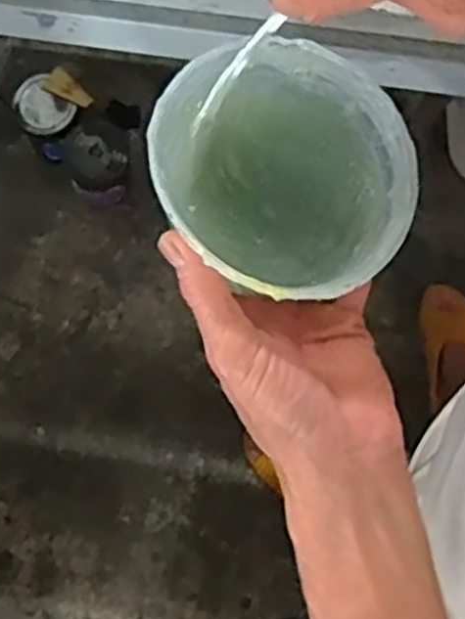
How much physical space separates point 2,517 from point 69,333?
27.8 centimetres

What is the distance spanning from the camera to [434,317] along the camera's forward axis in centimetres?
120.3

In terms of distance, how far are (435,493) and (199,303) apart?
18.7 cm

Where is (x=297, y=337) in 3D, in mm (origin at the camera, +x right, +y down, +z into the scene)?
(30, 11, 383)

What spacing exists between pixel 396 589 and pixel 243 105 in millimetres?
212

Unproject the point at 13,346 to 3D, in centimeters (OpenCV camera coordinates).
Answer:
(-33.9, 5.4, 118.8)

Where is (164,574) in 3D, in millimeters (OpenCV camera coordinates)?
(-99, 353, 1145)

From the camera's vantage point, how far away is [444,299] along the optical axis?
123.0 centimetres

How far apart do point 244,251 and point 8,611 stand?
0.965 meters

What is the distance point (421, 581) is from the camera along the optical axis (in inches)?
13.74

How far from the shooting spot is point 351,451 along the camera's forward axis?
34.3 centimetres

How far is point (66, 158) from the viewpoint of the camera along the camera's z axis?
117.7 centimetres

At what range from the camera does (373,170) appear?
1.177 feet

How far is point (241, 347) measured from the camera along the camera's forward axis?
13.23 inches

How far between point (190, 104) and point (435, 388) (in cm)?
88.4

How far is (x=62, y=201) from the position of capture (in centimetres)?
127.2

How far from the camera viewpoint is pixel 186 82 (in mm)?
329
